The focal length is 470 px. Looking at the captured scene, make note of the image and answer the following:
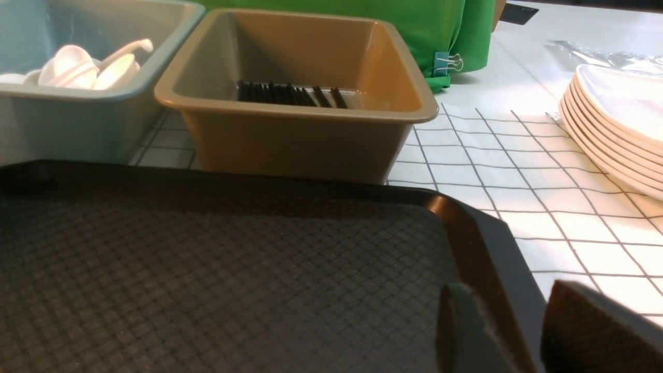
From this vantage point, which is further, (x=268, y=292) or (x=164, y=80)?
(x=164, y=80)

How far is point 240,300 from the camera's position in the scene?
12.45 inches

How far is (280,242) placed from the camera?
14.51 inches

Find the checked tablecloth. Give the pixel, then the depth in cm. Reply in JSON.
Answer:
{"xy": [492, 156], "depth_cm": 52.2}

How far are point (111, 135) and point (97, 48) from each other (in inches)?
10.80

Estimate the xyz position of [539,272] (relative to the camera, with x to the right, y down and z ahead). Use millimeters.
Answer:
(155, 60, 368)

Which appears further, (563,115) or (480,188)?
(563,115)

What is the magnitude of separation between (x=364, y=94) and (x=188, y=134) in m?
0.238

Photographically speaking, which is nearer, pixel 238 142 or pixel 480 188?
pixel 238 142

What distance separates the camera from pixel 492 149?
0.534m

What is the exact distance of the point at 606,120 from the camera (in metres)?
0.485

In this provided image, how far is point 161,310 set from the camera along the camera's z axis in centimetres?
30.4

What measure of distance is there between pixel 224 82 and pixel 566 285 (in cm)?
53.3

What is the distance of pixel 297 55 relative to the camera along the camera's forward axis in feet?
2.018

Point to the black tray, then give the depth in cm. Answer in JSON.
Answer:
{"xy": [206, 269], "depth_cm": 33.9}

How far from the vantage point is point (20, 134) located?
394 millimetres

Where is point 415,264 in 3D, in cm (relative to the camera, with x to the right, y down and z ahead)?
(5.7, 5.3, 36.0)

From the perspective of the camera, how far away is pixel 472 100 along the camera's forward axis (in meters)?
0.649

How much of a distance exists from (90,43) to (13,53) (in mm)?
94
